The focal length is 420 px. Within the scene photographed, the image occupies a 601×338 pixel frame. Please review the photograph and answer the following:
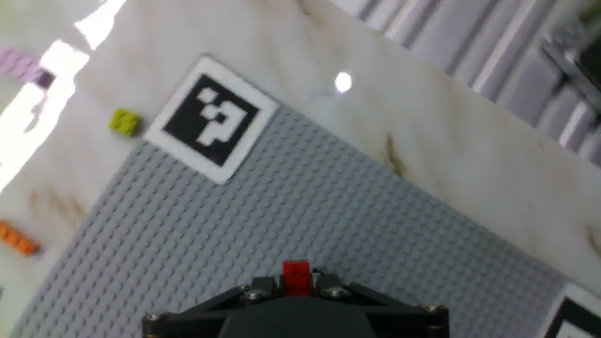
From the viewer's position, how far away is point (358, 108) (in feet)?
1.03

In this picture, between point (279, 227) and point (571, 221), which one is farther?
point (571, 221)

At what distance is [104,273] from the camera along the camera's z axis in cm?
28.5

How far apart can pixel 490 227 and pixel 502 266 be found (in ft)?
0.09

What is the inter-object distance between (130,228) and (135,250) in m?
0.01

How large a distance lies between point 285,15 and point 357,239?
173 mm

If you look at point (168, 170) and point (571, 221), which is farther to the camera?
point (571, 221)

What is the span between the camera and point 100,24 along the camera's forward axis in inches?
11.94

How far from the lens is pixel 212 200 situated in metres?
0.29

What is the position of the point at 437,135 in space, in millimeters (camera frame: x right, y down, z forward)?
(100, -22, 317)

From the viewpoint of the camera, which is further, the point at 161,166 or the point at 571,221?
the point at 571,221

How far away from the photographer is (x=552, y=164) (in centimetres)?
32.2

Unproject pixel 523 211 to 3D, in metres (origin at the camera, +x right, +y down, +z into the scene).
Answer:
(0.163, 0.035, 0.316)

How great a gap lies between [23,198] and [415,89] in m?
0.29

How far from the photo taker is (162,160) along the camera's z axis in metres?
0.30

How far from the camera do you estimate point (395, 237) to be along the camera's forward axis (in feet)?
1.00

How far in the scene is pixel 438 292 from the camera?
301mm

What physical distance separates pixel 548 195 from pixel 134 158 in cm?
30.3

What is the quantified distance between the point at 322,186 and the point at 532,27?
0.21 meters

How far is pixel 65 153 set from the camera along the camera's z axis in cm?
29.2

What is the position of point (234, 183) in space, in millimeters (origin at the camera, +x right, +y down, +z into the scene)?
(-49, 13, 298)
